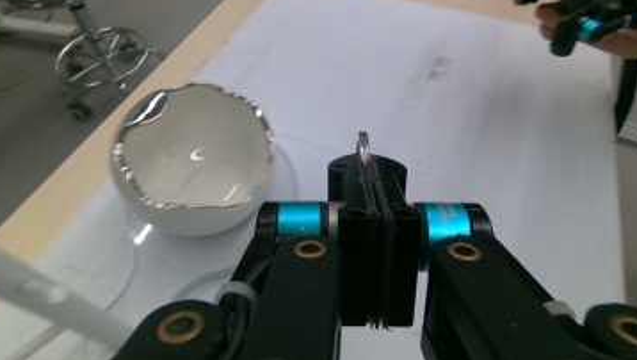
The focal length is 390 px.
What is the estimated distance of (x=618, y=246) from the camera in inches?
14.04

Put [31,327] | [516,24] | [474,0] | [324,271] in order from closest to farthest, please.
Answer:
[324,271]
[31,327]
[516,24]
[474,0]

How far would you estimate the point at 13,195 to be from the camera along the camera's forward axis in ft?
3.907

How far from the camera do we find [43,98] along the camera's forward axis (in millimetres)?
1424

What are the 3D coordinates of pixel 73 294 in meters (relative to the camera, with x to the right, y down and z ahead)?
(-0.155, 0.073, 0.249)

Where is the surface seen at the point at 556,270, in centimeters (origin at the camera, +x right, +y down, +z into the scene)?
(21.5, 8.1, 34.6)

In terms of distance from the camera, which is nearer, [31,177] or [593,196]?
[593,196]

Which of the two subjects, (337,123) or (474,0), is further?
(474,0)

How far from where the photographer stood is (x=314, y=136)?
1.447ft

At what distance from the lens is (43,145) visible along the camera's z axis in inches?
51.16

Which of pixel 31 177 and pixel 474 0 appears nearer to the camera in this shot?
pixel 474 0

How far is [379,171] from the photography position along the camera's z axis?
118 mm

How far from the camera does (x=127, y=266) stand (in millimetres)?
346

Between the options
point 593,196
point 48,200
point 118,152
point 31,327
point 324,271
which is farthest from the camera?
point 48,200

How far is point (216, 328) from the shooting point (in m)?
0.056

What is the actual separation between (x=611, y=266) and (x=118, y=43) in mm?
1687

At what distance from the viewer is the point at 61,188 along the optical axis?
427 mm

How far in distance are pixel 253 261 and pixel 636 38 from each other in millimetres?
444

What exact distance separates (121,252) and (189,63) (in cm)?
29.1

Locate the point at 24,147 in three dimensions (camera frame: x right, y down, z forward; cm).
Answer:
(-98.5, -11.1, 129.8)

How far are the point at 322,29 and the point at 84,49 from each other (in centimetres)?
128.8

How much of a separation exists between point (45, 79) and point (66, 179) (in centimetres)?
135.7

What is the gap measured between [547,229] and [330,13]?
0.419m
